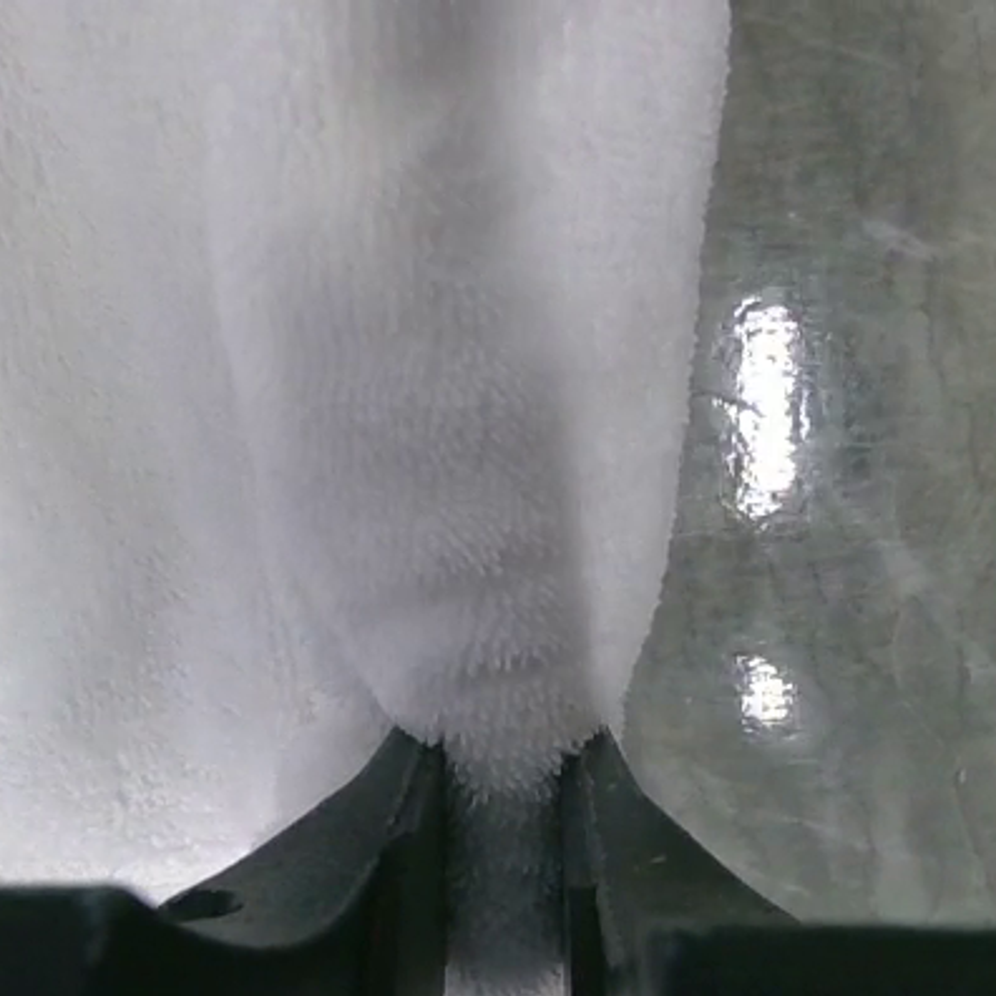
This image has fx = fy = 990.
Given the gripper's current pointing direction, how far ahead of the fingertips is the towel seen at column 222, row 353? Answer in a sentence. It's 31 mm.
Which way, and how far, should the hand shift sideways to be centered on the towel seen at column 222, row 353? Tell me briefly. Best guess: 41 mm to the left.
